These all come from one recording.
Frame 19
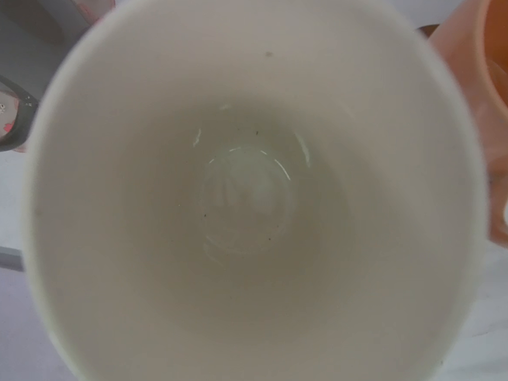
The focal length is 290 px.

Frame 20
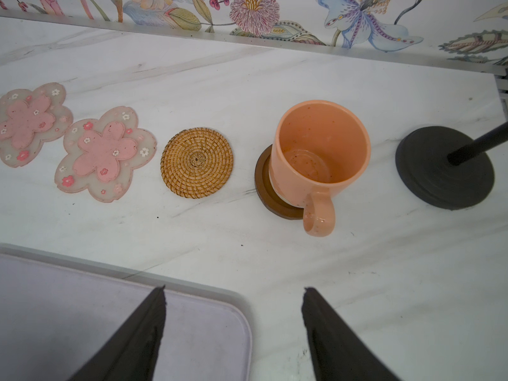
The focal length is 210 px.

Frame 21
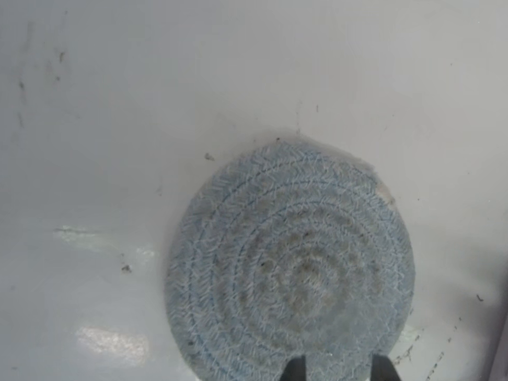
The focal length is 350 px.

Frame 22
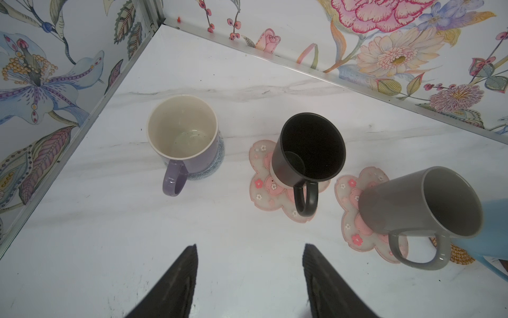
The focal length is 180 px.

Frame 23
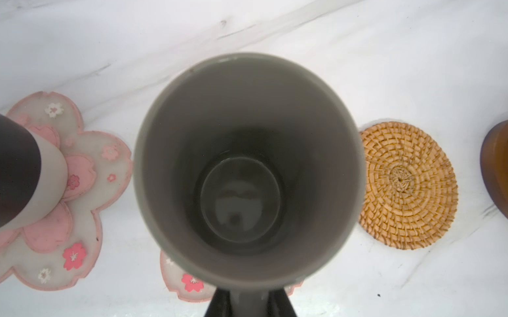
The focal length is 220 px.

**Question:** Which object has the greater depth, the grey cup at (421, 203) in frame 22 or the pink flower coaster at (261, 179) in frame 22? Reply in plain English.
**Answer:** It's the pink flower coaster.

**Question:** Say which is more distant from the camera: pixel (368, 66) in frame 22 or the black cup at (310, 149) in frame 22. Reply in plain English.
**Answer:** Pixel (368, 66) in frame 22 is deeper.

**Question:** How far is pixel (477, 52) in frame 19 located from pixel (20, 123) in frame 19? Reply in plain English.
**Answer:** Roughly 26.0 centimetres.

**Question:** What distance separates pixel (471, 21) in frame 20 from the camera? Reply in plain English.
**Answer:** Estimated at 35.9 centimetres.

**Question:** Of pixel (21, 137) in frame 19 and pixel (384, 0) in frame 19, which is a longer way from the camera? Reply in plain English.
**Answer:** It would be pixel (384, 0) in frame 19.

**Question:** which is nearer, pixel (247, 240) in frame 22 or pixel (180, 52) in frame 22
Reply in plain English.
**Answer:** It looks like pixel (247, 240) in frame 22 is nearer.

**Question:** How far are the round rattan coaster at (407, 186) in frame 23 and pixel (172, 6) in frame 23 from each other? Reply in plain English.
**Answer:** It's about 27.3 centimetres.

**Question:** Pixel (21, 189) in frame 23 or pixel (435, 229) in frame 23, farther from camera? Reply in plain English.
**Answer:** Pixel (435, 229) in frame 23 is deeper.

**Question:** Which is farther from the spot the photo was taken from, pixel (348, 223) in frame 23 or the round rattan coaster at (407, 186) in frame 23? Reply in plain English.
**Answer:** The round rattan coaster at (407, 186) in frame 23 is more distant.

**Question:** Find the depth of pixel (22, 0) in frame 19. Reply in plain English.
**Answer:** Estimated at 14.2 centimetres.

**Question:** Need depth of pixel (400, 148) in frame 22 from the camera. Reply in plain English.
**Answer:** About 37.2 centimetres from the camera.

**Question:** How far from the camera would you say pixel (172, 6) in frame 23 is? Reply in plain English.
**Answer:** 22.1 centimetres or so.

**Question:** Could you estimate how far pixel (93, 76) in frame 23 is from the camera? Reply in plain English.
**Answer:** Around 19.8 centimetres.

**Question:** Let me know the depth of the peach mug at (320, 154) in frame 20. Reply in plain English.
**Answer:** Somewhere near 29.1 centimetres.

